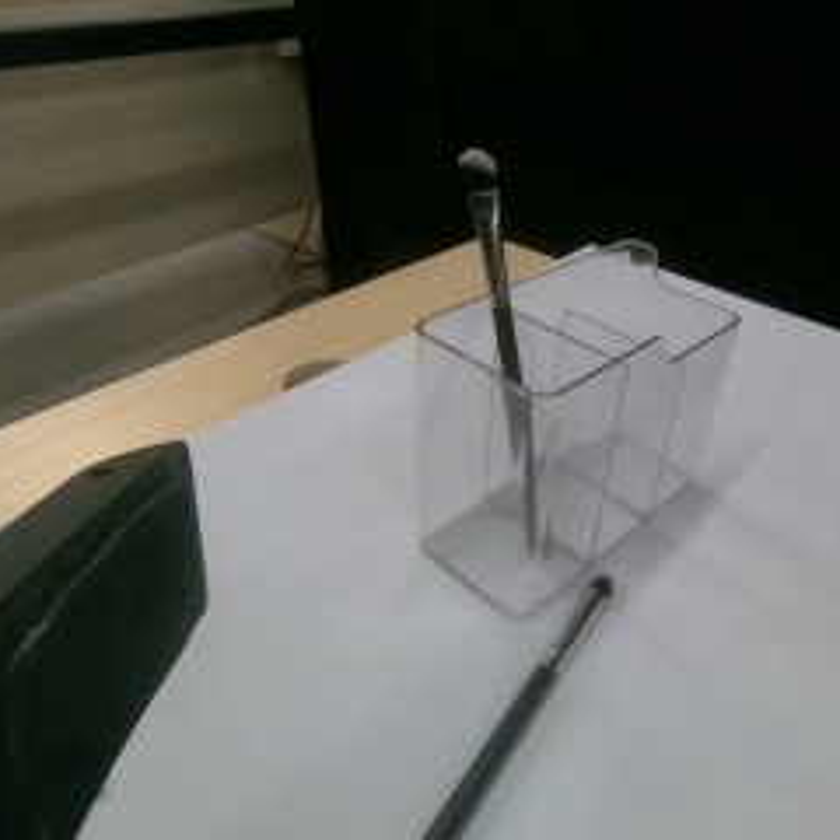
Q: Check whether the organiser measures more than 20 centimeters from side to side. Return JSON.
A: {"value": false}
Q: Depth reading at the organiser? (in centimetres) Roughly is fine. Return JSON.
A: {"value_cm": 24}
